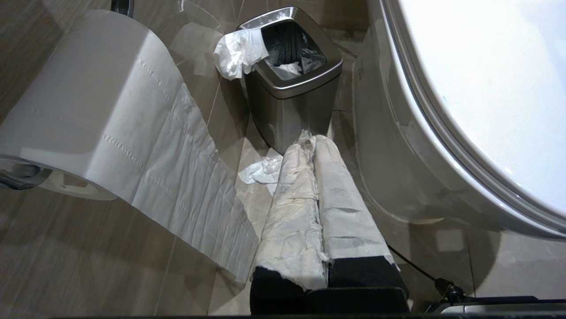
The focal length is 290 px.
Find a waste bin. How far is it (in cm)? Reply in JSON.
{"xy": [292, 102], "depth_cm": 59.7}
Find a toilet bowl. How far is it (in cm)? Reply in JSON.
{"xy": [458, 75], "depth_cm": 35.6}
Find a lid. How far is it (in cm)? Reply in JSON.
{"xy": [482, 54], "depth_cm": 36.8}
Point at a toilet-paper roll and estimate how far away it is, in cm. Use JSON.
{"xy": [103, 123], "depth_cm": 15.2}
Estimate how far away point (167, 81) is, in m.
0.20
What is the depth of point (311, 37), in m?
0.62
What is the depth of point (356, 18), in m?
1.02
